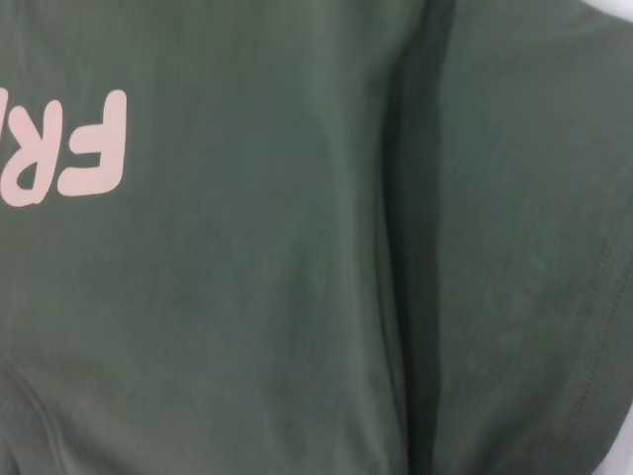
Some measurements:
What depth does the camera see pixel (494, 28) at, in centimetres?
Somewhere near 21.4 cm.
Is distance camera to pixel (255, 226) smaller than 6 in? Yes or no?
no
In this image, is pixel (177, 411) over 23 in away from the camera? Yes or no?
no
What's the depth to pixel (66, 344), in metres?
Approximately 0.266 m.
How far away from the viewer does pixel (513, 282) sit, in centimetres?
I'd say 20.1 cm.
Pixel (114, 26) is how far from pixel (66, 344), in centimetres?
About 14.7 cm, straight-line.
